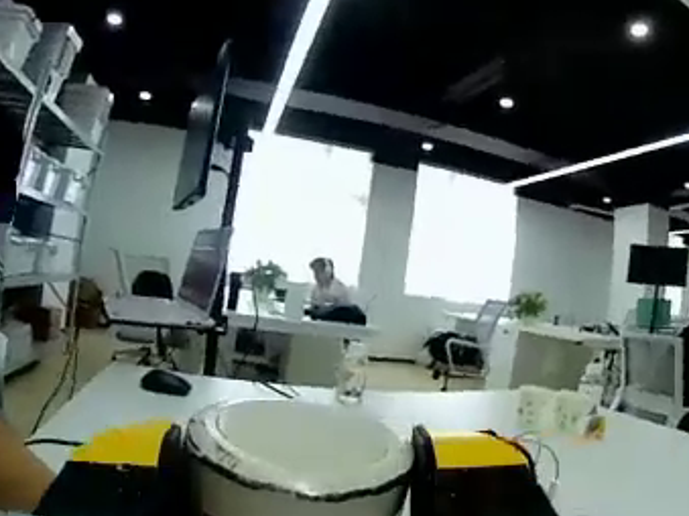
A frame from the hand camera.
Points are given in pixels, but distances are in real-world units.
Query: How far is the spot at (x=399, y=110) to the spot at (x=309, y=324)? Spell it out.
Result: two hundred seventy-two centimetres
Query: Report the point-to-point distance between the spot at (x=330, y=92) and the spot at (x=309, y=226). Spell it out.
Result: one hundred forty-eight centimetres
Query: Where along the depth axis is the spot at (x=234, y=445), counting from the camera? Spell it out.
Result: nine centimetres
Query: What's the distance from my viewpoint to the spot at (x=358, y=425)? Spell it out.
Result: eleven centimetres
